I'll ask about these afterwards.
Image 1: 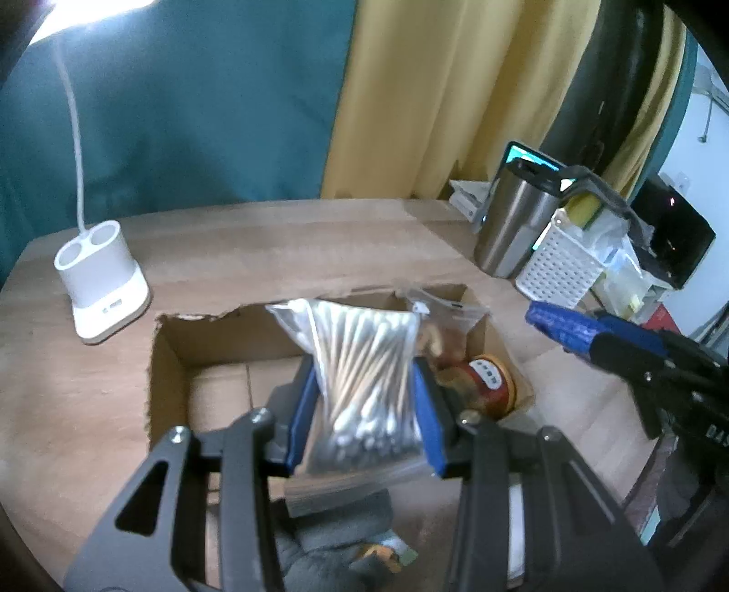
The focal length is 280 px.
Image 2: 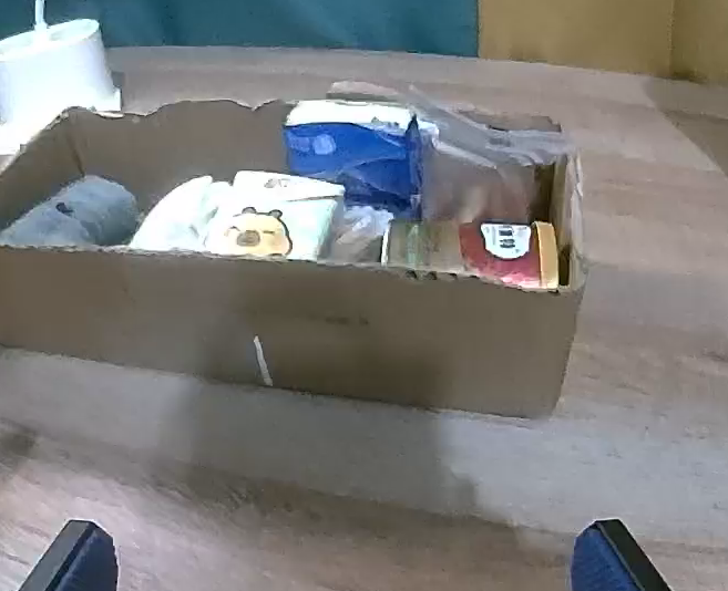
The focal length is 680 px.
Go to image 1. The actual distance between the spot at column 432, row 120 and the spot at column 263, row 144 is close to 249 millimeters.
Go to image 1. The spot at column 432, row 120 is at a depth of 353 millimeters.
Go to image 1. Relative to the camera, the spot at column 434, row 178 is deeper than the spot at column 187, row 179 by 173 millimeters.
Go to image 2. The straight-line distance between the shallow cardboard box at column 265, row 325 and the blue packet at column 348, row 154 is 93 millimeters.
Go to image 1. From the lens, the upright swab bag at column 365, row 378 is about 109 millimeters away.
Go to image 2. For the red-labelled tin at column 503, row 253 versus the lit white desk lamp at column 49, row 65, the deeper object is the lit white desk lamp.
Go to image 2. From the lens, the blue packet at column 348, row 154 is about 294 millimeters away.
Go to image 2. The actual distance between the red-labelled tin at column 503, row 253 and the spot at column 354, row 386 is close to 76 millimeters.
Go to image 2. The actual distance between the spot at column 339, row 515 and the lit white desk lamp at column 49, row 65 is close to 395 millimeters.
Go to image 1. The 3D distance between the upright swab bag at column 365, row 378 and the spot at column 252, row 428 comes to 52 millimeters.
